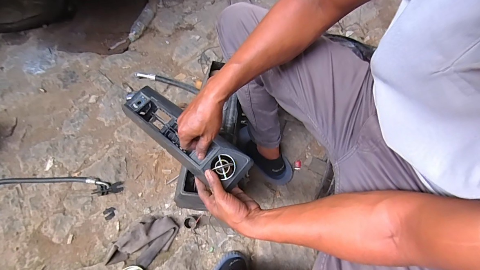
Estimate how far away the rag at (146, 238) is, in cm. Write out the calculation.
Edges: (108, 265), (165, 215)
True span ~ 22.7 cm
Span in pixels = sqrt((165 - 108)**2 + (265 - 215)**2) = 76 px
Focal length ~ 250 px
Depth = focal length * true span / span in pixels = 250 * 22.7 / 76 = 74.7 cm
